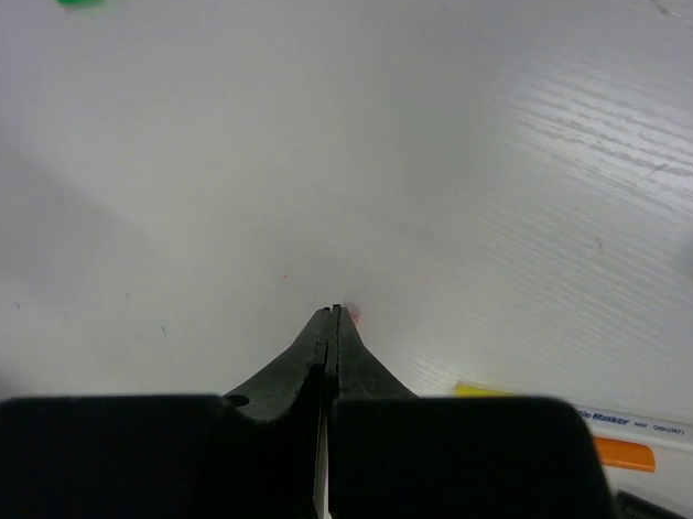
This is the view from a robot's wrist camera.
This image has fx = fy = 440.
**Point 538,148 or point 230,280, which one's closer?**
Point 538,148.

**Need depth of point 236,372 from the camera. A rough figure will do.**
11 inches.

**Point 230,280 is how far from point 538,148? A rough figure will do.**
7 inches.

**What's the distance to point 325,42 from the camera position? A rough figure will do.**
9 inches.

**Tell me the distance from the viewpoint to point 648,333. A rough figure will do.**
8 inches.

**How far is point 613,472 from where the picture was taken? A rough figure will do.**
9 inches.

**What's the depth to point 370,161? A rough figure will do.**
9 inches.

